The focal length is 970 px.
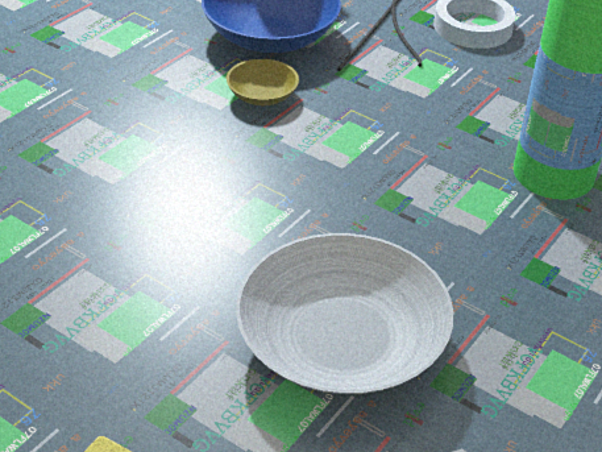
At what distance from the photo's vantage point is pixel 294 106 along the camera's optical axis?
111.6 cm

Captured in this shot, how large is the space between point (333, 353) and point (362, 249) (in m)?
0.111

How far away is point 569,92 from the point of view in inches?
36.26

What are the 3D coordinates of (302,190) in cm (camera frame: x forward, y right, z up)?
(100.6, 0.2, 3.7)

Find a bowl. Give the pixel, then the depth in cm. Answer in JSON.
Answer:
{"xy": [270, 8], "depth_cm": 126.1}

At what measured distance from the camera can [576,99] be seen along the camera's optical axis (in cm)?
92.3

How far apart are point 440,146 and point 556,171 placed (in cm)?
14.0

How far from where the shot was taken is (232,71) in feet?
3.695

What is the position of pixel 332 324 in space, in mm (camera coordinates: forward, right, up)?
(863, 28, -88)

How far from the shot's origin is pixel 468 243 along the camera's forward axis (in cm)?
95.2

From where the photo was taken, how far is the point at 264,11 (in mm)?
1259

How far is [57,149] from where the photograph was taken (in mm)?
1045

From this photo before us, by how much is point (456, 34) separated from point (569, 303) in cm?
45.4

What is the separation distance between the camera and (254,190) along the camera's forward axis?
39.52 inches
